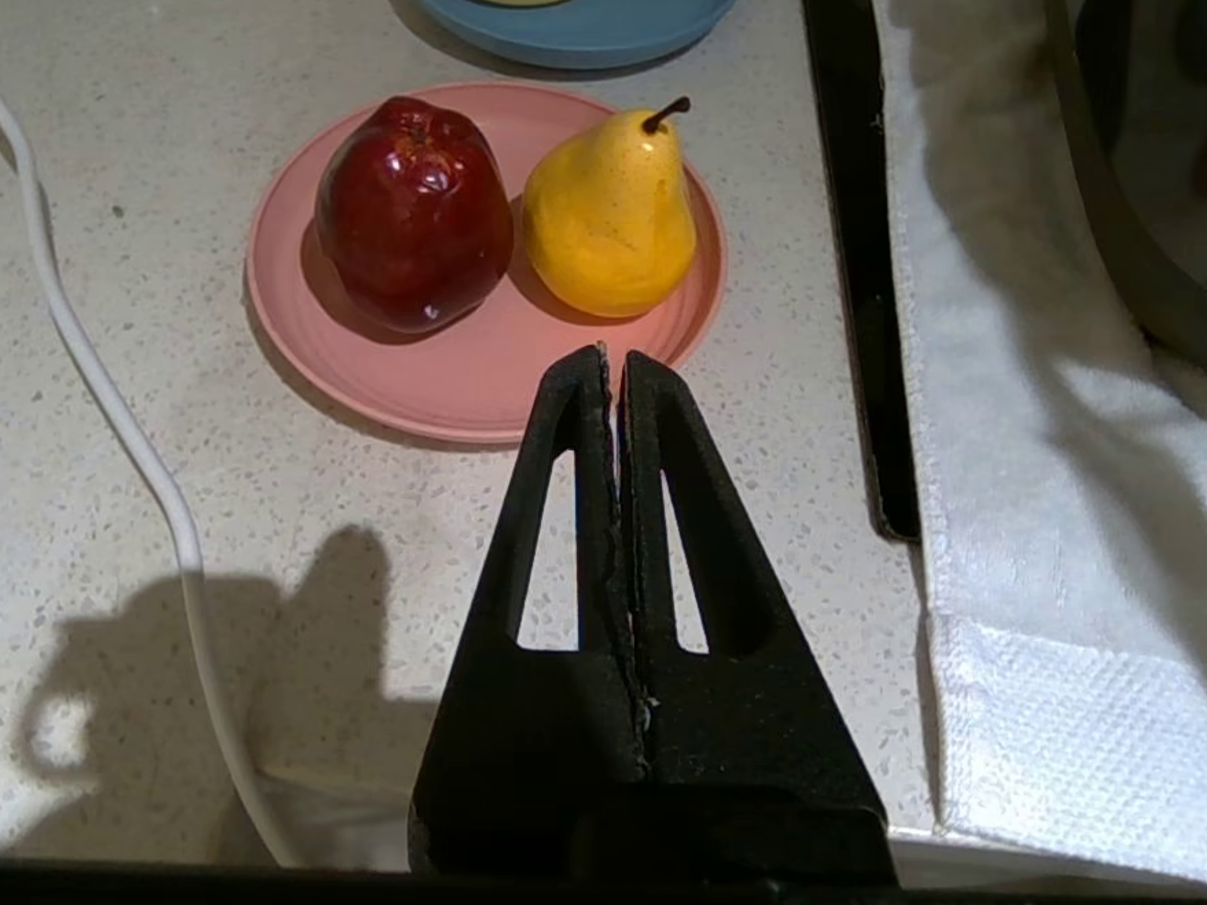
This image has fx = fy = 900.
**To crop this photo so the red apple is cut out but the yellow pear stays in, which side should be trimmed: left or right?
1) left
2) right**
1

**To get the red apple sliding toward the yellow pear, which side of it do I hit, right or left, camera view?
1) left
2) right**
1

